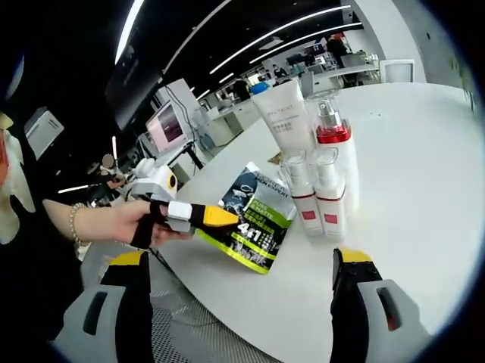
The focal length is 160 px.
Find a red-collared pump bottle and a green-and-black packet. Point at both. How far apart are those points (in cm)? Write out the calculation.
Red-collared pump bottle: at (333, 133), depth ≈ 13.2 cm
Green-and-black packet: at (254, 219), depth ≈ 23.0 cm
Gap in the image plane ≈ 12.5 cm
Depth gap = 23.0 − 13.2 = 9.8 cm
Straight-line distance = √(gap in the image plane² + depth gap²) = √(12.5² + 9.8²) = 15.9 cm
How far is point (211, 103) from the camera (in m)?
5.09
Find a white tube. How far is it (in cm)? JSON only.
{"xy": [284, 113], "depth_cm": 16.2}
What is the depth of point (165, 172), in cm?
25.3
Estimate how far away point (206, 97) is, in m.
5.03
